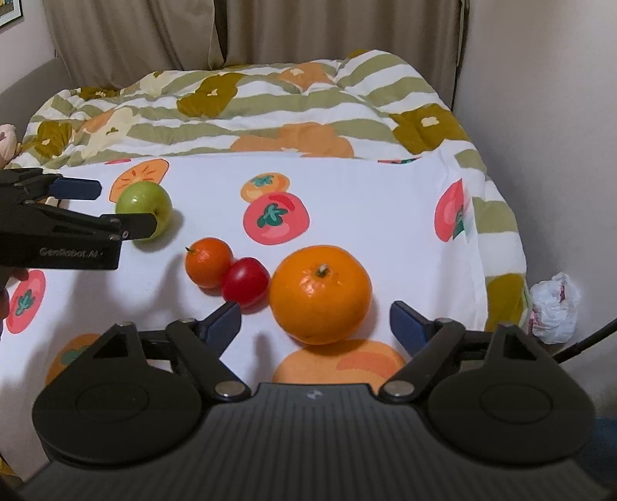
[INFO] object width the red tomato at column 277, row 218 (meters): 0.056
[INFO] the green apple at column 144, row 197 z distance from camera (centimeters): 21.1
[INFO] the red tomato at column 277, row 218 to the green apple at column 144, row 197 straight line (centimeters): 11.8
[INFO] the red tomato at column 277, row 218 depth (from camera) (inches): 9.8
